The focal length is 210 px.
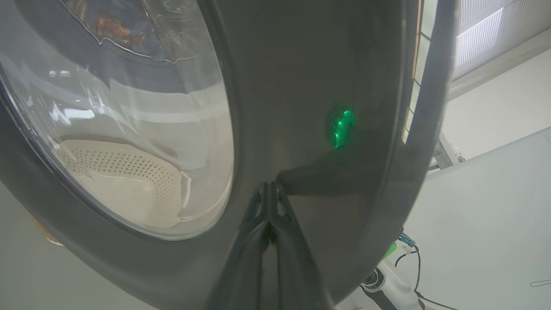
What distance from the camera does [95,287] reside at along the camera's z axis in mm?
452

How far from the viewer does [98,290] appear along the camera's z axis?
0.454m

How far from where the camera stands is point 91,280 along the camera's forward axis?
45.5cm

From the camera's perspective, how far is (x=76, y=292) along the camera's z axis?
1.396 feet

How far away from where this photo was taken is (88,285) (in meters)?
0.445
